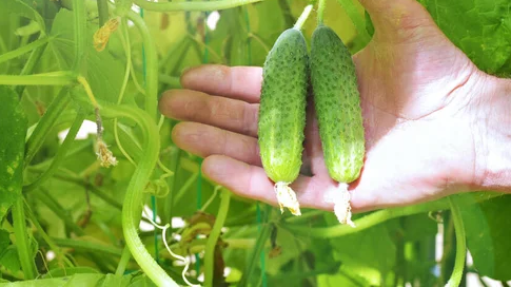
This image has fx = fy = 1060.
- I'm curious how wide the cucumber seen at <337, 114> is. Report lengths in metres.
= 0.023
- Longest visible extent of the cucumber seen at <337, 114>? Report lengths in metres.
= 0.109
